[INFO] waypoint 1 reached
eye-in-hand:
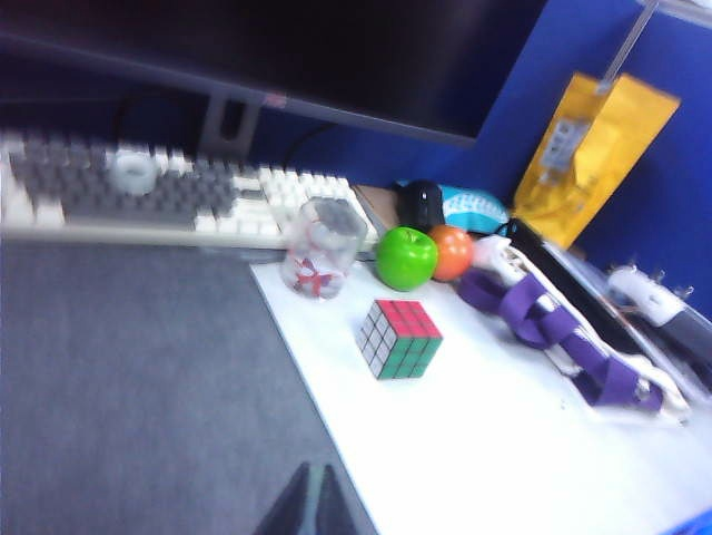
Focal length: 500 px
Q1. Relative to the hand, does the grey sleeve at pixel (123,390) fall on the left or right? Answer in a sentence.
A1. I'd say left.

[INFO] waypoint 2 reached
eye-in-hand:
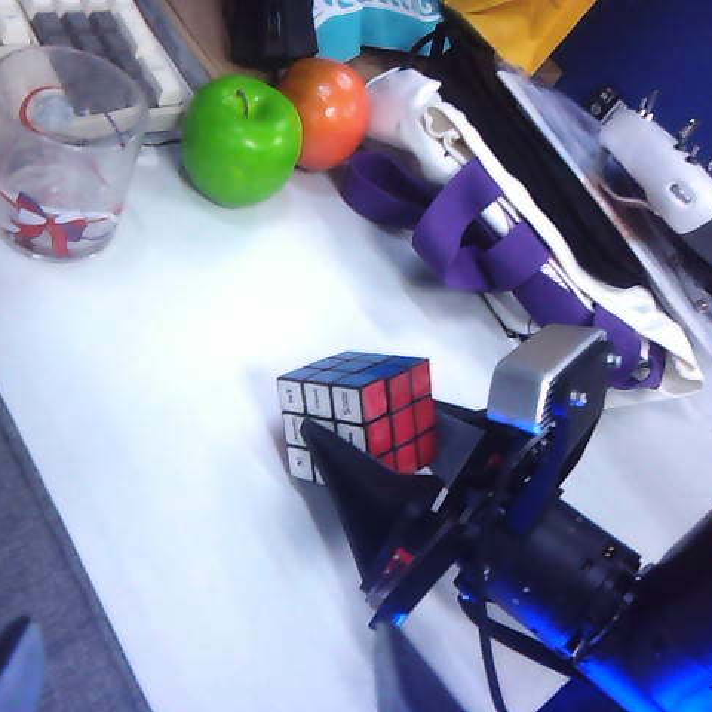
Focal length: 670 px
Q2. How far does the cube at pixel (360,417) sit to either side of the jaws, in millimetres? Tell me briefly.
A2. About 51 mm to the right.

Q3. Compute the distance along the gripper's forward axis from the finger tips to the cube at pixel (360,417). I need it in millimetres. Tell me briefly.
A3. Roughly 204 mm ahead of the tips.

